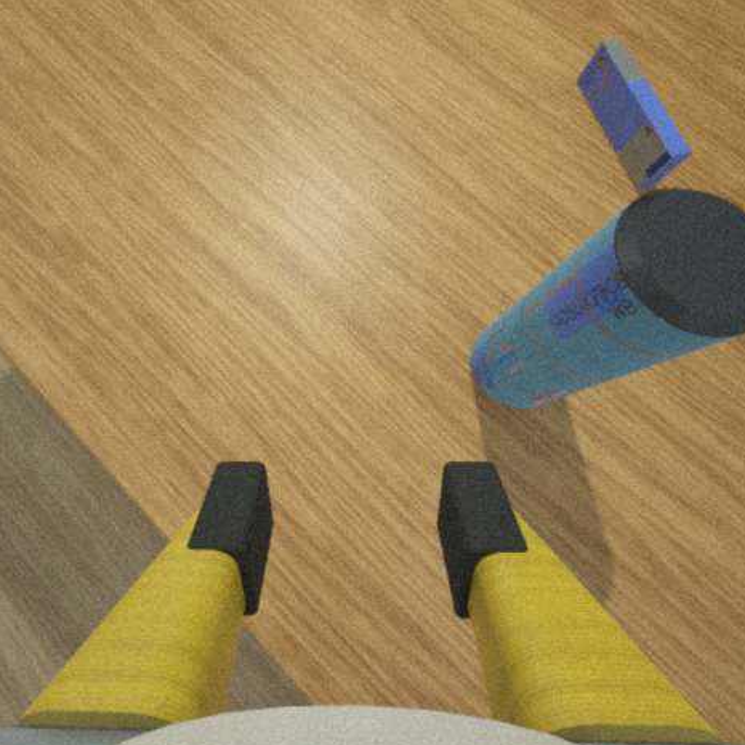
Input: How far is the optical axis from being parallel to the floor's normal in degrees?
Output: 17 degrees.
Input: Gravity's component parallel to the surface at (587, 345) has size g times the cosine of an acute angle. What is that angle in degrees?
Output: 0 degrees.
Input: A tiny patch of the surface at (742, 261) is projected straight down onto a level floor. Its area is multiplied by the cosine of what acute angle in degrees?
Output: 0 degrees.
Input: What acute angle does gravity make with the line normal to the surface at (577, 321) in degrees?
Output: 90 degrees.
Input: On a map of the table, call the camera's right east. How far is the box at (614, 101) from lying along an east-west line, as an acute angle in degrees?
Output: 73 degrees.
